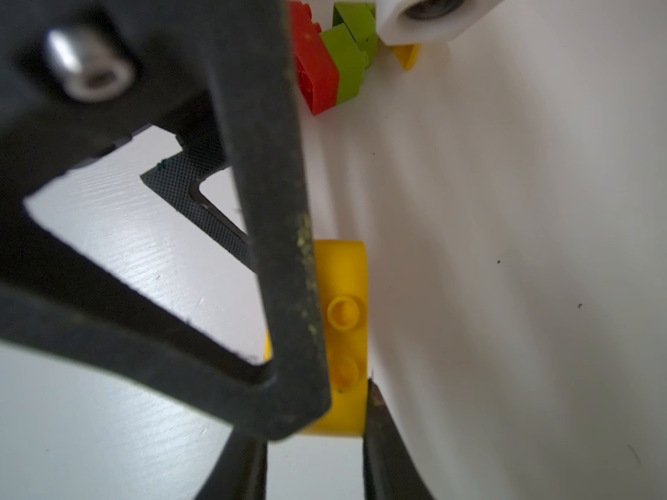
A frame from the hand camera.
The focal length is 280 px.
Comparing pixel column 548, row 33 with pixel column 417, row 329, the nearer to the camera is pixel column 417, row 329.
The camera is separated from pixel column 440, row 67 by 9 inches.
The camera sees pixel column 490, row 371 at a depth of 8 inches.
